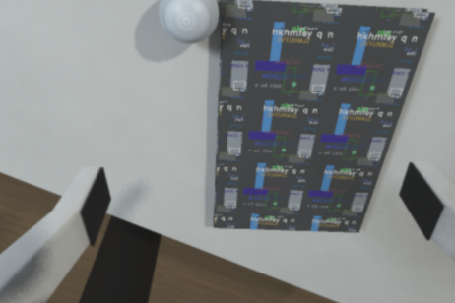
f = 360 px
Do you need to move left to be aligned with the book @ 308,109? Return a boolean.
false

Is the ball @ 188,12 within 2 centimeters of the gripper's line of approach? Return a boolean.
false

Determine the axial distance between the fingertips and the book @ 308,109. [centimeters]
~14.2 centimeters

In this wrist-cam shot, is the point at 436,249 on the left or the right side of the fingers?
right

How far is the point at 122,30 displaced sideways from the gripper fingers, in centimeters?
left: 7.9 centimeters

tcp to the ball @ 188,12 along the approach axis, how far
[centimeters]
~11.9 centimeters

